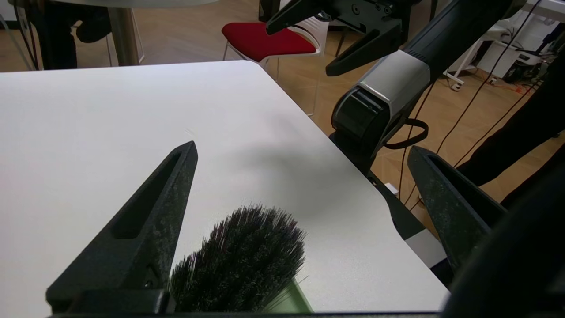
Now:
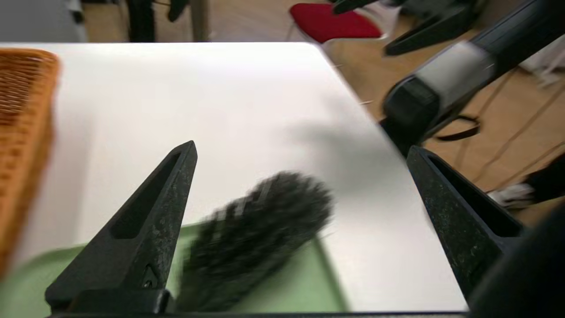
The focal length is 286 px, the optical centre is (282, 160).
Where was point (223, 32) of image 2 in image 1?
[152, 54]
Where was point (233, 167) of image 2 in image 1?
hidden
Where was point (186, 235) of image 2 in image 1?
hidden
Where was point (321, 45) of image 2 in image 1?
[259, 63]
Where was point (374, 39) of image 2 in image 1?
[309, 54]
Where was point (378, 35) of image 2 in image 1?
[313, 50]
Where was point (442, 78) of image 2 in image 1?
[386, 87]
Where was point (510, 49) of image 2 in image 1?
[441, 56]
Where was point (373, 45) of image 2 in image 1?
[308, 59]
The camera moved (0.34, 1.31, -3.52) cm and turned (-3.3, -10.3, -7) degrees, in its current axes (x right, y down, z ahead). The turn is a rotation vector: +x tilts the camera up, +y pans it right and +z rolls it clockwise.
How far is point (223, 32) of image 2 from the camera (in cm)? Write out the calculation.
Match in image 1: (152, 54)
Lens distortion: small
Corrected for the turn = (152, 54) rotated by (3.3, 10.3, 7) degrees = (222, 30)
Disparity in y = 30 - 32 = -2 px, too small to triangulate
Estimated depth ≈ 208.7 cm
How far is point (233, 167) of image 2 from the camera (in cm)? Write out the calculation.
Match in image 1: hidden, so can't triangulate
Estimated depth ≈ 34.8 cm
